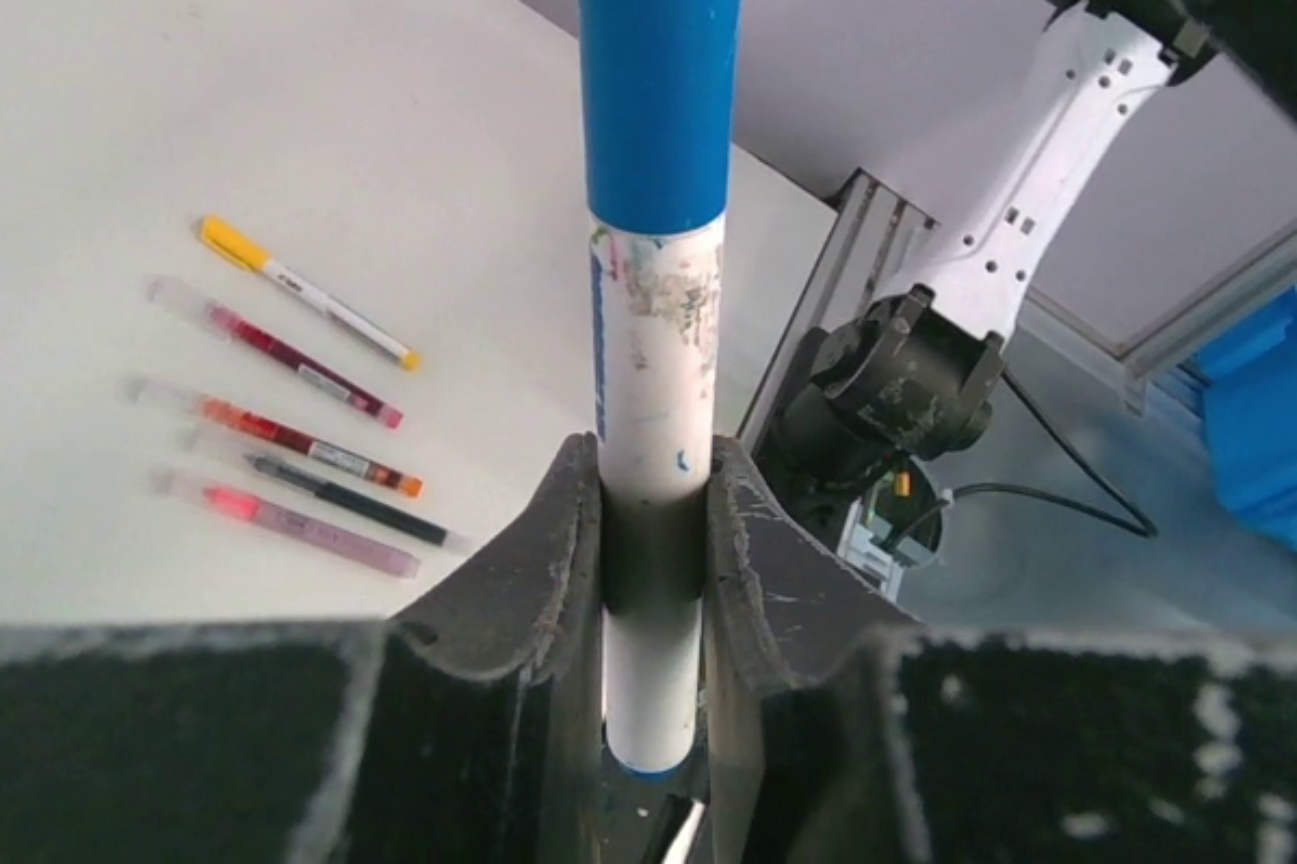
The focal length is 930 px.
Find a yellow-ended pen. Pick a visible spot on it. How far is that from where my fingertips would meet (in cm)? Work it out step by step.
Where the fingertips would meet: at (660, 459), depth: about 14.9 cm
Yellow-ended pen: at (221, 237), depth: about 51.2 cm
Forward = object depth - fingertip depth = 51.2 - 14.9 = 36.3 cm
Right of the fingertips: about -24.6 cm
Down from the fingertips: about -7.9 cm
Straight-line distance = sqrt(forward^2 + right^2 + down^2) = sqrt(36.3^2 + (-24.6)^2 + (-7.9)^2) = 44.6 cm
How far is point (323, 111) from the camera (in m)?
0.61
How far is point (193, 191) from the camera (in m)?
0.53
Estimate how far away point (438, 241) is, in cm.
58.5
